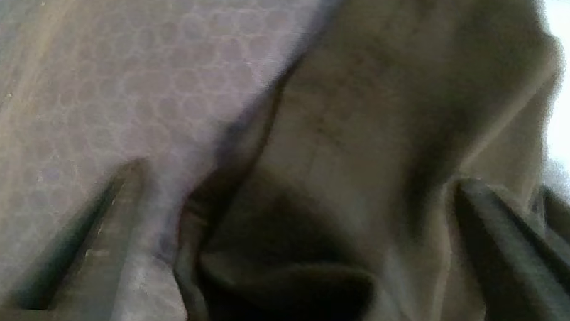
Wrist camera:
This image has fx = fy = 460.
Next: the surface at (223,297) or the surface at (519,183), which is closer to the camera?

The surface at (223,297) is closer to the camera.

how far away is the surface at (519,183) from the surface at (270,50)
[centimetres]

Just about 8.3 centimeters.

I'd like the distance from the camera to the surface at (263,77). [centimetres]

Maybe 11.8 centimeters.

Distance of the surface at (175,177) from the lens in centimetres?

About 12.0 centimeters from the camera.

